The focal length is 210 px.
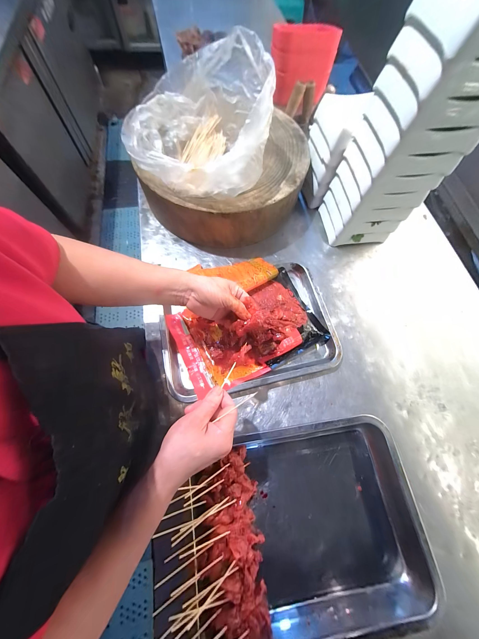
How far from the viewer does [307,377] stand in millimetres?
436

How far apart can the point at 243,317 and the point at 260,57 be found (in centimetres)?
46.5

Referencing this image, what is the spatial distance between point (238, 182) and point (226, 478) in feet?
1.696

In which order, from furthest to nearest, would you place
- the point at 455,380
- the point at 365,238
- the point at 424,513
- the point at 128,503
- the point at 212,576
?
the point at 365,238, the point at 455,380, the point at 424,513, the point at 212,576, the point at 128,503

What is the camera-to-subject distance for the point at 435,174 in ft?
1.302

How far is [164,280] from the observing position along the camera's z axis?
0.322 metres

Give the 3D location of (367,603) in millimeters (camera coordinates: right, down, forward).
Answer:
(181, 403, 305)

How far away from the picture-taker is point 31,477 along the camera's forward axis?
15.1 cm

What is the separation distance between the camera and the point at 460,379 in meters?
0.442

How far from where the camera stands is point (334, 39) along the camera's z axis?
608 mm

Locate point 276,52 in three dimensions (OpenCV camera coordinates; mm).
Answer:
(109, -778, 626)

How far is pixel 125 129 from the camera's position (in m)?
0.445

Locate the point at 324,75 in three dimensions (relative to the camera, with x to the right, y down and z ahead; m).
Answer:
(0.268, -0.771, 0.679)

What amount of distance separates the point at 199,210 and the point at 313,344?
14.12 inches

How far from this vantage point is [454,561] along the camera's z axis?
0.331 metres

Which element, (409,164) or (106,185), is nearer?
(409,164)

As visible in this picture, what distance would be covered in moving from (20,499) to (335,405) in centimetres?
43.2

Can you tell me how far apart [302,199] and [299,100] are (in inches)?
13.46

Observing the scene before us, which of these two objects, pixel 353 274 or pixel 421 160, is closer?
pixel 421 160

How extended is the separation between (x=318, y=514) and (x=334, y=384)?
0.215 meters

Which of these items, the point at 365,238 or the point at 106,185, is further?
the point at 106,185

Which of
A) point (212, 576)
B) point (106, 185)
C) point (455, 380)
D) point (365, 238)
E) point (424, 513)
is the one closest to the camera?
point (212, 576)

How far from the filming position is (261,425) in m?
0.399
